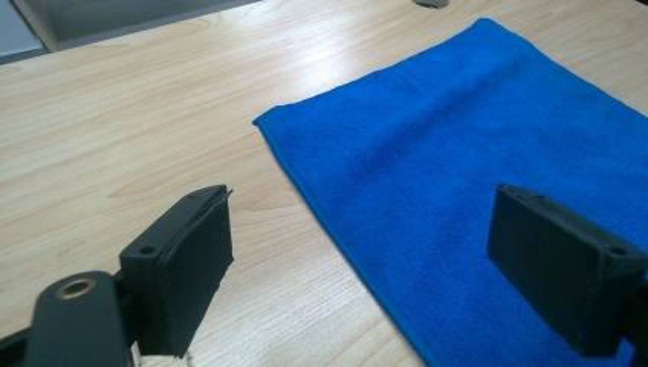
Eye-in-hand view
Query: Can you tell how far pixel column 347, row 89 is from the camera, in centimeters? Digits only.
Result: 28.9
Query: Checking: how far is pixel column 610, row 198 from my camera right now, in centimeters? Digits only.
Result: 23.7
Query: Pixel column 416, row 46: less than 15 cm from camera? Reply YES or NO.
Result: NO
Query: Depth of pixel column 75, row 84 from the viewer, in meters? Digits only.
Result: 0.273
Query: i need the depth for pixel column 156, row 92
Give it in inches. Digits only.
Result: 10.8
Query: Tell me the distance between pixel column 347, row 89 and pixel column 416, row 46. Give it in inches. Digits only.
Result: 4.2
